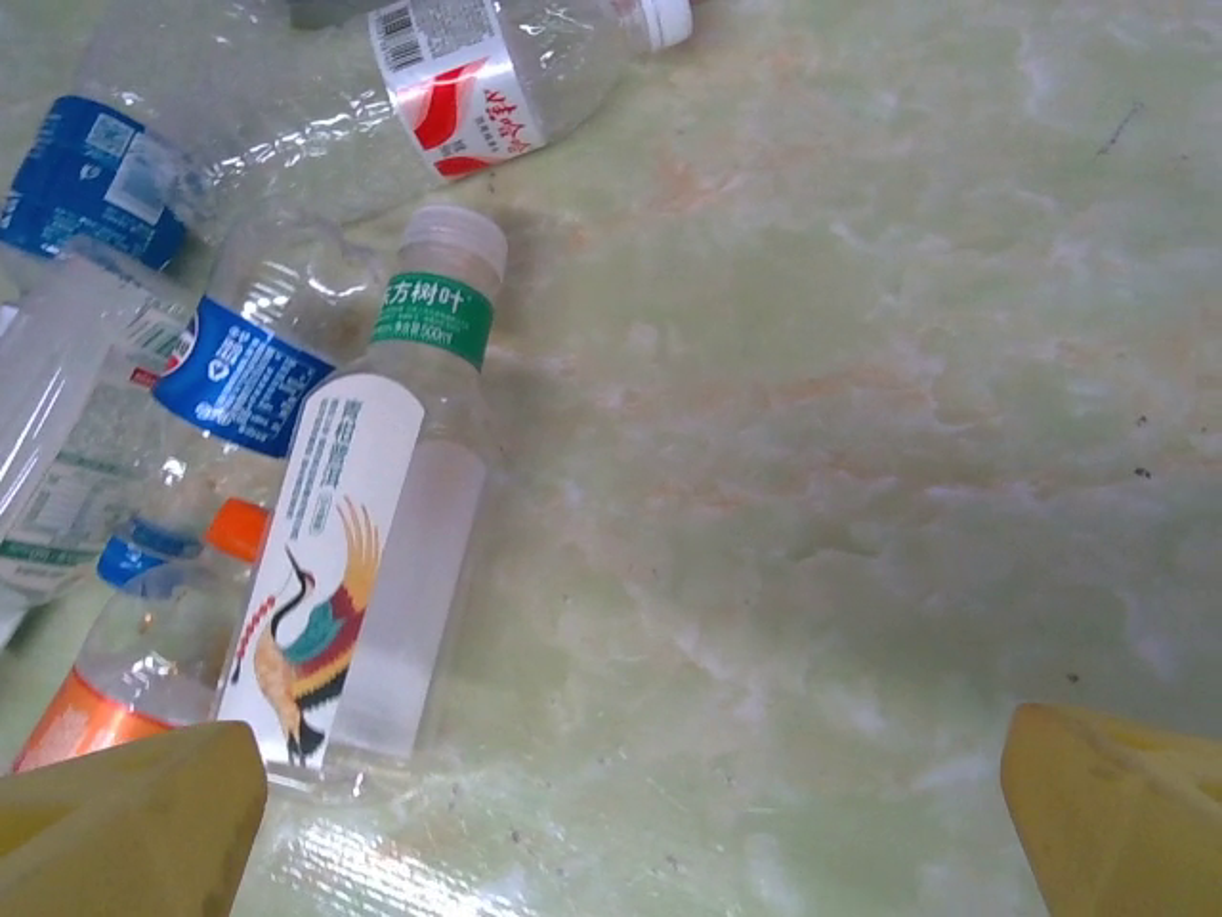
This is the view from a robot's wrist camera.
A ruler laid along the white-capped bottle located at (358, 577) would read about 20.0 cm.
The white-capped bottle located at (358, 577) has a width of 6.5 cm.
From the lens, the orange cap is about 25.6 cm away.
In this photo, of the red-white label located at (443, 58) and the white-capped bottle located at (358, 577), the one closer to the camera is the white-capped bottle.
